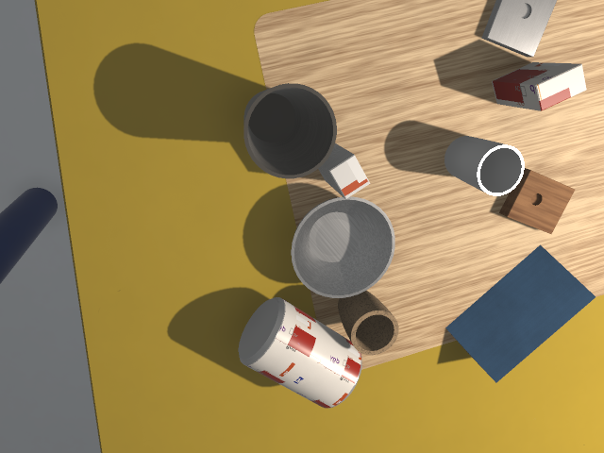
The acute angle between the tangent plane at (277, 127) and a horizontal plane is 0 degrees.
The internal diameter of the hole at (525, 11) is 1.4 cm.
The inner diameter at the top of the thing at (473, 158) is 4.3 cm.
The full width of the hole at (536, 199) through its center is 1.3 cm.
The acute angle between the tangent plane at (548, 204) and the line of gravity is 90 degrees.
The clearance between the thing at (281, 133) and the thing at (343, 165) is 2.0 cm.
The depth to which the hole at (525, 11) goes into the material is 0.3 cm.
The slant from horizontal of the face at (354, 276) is 59 degrees.
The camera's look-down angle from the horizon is 68 degrees.
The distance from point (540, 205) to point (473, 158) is 13.3 cm.
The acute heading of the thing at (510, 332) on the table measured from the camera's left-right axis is 41 degrees.
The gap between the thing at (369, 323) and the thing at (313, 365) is 0.5 cm.
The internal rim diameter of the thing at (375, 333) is 4.0 cm.
